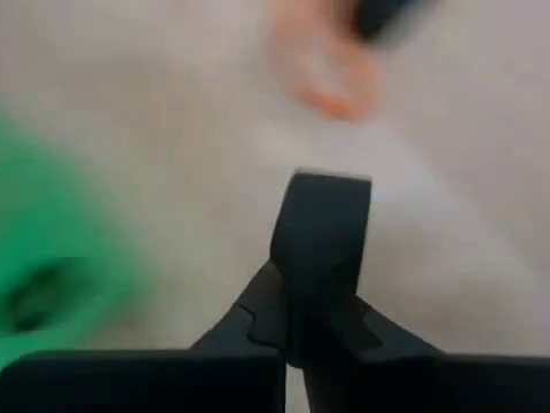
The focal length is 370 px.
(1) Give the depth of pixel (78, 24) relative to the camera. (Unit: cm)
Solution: 22.3 cm
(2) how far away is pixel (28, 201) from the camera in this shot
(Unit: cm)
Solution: 20.4 cm
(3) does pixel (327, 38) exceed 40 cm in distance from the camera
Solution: no
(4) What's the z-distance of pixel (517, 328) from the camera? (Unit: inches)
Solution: 5.7 in
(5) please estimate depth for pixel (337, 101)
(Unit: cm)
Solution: 17.3 cm
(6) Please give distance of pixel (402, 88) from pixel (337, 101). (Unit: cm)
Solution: 2.9 cm
